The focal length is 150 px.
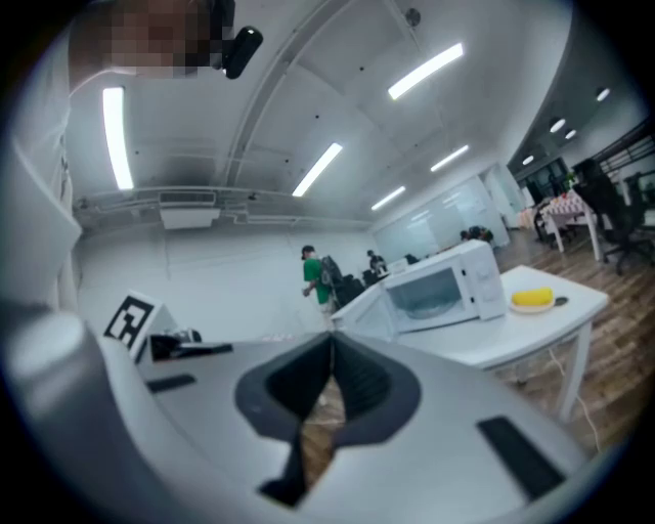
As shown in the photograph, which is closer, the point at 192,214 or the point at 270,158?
the point at 192,214

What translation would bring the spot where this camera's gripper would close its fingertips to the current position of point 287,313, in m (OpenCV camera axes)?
(-0.927, 1.126, 2.900)

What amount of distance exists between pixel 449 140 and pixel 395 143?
1.90 m

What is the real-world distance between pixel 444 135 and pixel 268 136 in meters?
4.74

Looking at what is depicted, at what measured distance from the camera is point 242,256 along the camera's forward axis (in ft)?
9.61

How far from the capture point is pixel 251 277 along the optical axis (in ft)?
9.45

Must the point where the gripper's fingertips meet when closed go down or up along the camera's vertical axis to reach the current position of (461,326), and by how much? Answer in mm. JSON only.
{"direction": "down", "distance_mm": 201}

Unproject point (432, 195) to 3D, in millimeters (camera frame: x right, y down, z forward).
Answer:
(3429, -2085, 4530)

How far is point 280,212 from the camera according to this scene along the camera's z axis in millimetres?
3743

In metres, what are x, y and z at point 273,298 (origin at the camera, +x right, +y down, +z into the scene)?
(-1.199, 0.853, 2.985)

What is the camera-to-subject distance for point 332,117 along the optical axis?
7.272 ft

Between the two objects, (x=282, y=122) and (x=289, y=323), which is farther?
(x=289, y=323)

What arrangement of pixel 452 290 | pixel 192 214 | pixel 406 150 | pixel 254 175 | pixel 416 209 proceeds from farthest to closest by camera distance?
pixel 416 209
pixel 406 150
pixel 254 175
pixel 192 214
pixel 452 290

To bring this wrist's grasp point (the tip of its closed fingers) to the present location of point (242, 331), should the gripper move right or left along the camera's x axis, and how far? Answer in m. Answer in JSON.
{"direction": "left", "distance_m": 1.598}

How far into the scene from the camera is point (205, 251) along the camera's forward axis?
2.47 m

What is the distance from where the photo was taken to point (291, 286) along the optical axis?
3.34m

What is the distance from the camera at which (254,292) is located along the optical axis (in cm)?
280.3

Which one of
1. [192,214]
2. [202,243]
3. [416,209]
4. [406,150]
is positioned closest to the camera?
[192,214]

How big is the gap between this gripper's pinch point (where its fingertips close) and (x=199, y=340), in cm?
16.1

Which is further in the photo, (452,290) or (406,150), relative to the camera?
(406,150)

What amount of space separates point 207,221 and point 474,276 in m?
3.41

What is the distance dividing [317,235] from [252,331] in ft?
9.99

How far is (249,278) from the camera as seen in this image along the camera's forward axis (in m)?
2.84

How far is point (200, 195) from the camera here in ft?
6.17

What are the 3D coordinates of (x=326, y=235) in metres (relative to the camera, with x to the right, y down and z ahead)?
(-0.163, -0.657, 4.778)

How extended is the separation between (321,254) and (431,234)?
378.7cm

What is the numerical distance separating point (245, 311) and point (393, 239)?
5.43 meters
